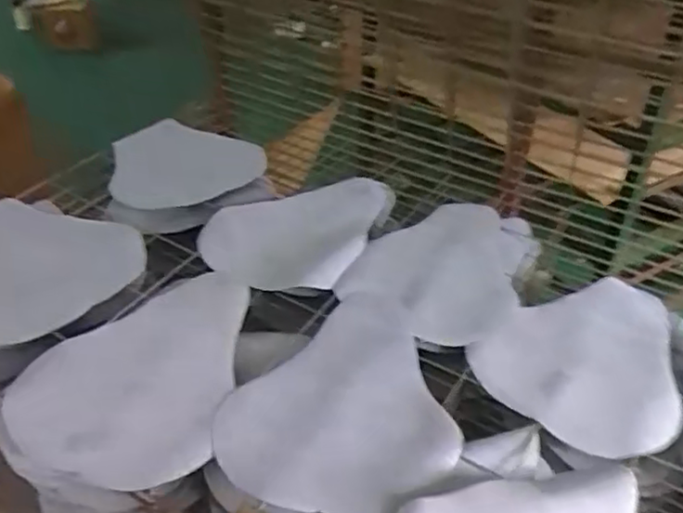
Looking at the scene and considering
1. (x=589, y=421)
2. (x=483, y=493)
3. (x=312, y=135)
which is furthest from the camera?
(x=312, y=135)

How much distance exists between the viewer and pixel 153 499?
67.0cm

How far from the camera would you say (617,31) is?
0.83m

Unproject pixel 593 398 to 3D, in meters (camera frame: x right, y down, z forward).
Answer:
(0.287, 0.162, 0.734)

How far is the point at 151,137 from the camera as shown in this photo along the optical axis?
52.15 inches

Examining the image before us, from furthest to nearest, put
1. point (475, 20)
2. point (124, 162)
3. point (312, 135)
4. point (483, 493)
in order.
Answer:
point (124, 162)
point (312, 135)
point (475, 20)
point (483, 493)

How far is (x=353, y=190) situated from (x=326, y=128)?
0.26m

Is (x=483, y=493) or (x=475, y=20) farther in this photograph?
(x=475, y=20)

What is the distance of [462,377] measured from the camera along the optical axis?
763 millimetres

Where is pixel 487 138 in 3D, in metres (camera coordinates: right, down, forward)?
(0.236, -0.190, 1.052)

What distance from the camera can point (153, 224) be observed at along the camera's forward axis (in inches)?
39.47

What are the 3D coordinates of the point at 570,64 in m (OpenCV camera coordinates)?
(0.318, -0.267, 0.898)

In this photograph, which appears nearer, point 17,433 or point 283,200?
point 17,433

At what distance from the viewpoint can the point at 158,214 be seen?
1.03m

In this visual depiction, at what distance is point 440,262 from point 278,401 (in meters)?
0.31

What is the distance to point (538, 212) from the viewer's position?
1.07 metres

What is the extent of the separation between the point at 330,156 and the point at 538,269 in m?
0.47

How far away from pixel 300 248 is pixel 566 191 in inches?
17.21

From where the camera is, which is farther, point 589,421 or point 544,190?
point 544,190

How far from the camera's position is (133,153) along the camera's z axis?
4.608ft

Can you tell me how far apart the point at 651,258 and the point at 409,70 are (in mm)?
486

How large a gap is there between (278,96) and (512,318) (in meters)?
0.68

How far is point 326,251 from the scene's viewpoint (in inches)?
36.60
